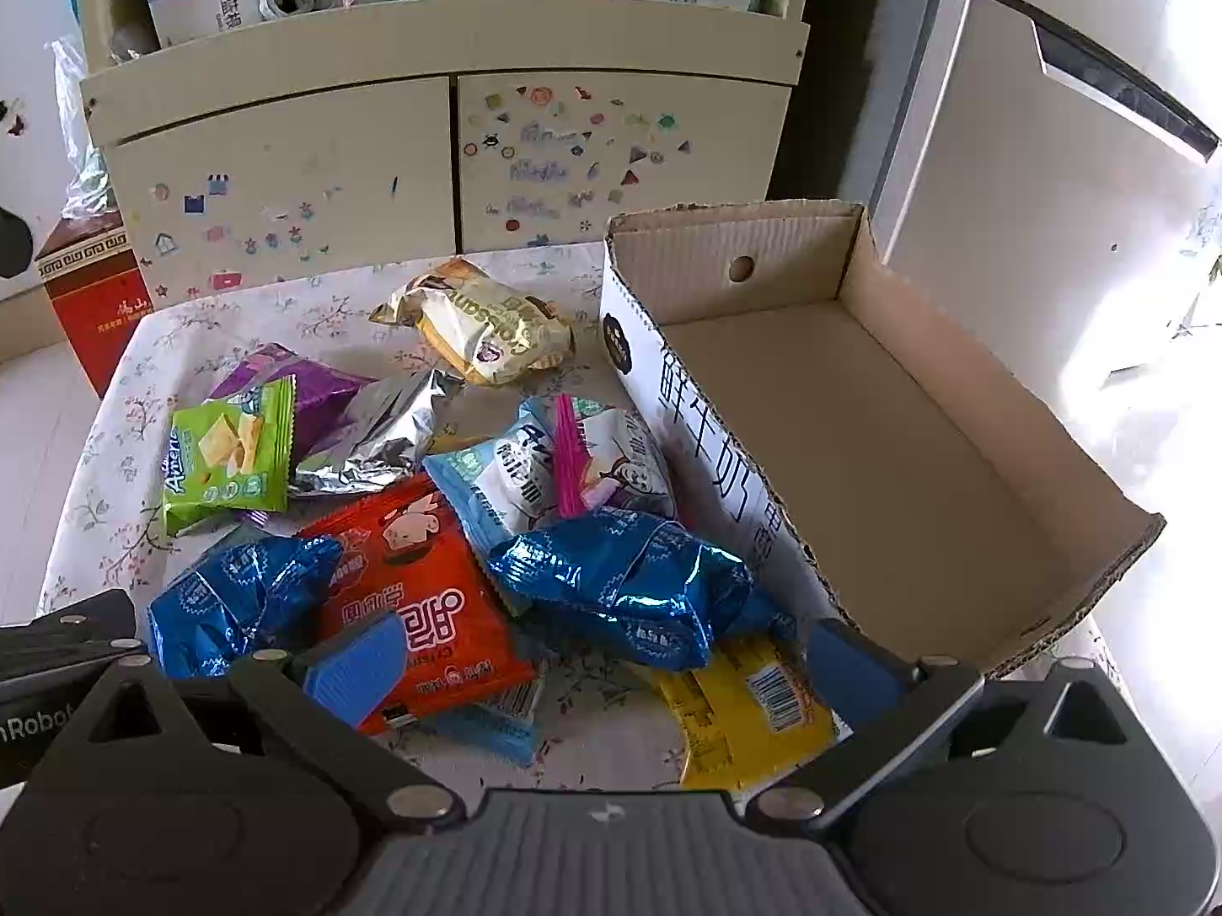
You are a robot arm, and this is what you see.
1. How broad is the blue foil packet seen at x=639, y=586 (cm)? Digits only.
5.0
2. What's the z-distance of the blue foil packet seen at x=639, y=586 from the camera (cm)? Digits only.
20.5
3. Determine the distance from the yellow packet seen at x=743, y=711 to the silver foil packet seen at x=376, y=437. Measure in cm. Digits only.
19.4
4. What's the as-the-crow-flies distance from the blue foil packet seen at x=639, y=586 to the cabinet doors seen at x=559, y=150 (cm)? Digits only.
36.1
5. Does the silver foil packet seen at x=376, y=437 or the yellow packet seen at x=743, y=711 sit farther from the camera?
silver foil packet
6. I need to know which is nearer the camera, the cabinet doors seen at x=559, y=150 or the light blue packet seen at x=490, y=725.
light blue packet
